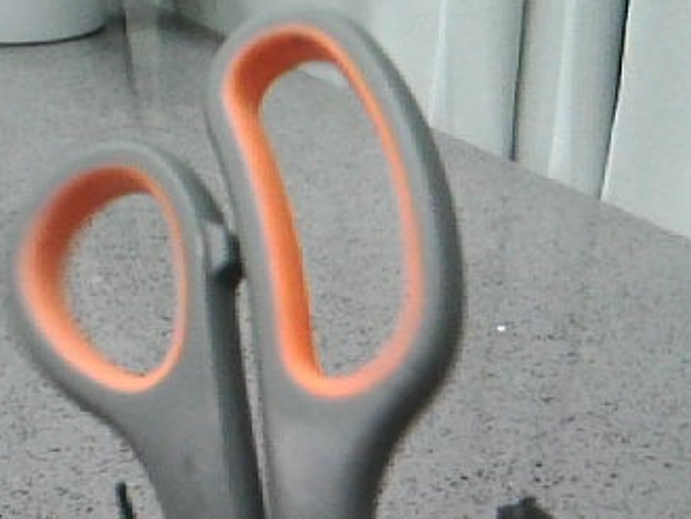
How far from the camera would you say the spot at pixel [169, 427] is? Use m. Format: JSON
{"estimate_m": 0.138}
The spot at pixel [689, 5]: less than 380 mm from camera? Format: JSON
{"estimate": false}
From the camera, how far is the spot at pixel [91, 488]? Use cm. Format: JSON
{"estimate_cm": 32.2}
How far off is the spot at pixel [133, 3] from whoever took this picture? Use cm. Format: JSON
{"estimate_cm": 100.9}
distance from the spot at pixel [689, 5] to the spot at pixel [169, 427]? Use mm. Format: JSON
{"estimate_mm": 410}
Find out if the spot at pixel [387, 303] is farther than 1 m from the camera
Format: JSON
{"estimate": false}
